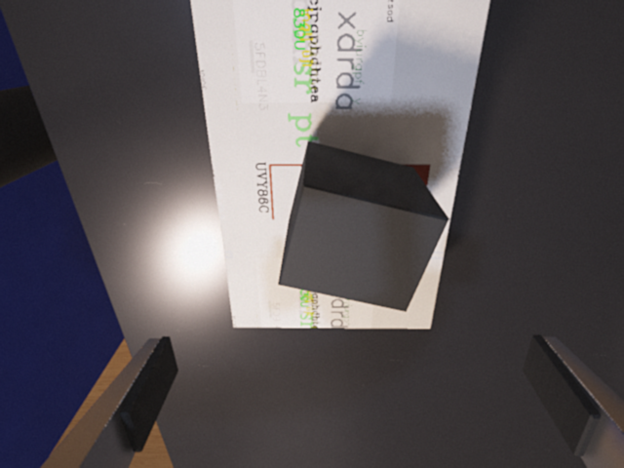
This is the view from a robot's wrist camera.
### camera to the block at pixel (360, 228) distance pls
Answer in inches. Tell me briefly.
I'd estimate 6.9 inches.

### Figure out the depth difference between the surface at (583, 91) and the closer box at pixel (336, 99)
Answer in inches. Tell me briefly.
2.5 inches farther.

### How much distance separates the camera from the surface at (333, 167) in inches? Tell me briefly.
Looks like 7.8 inches.

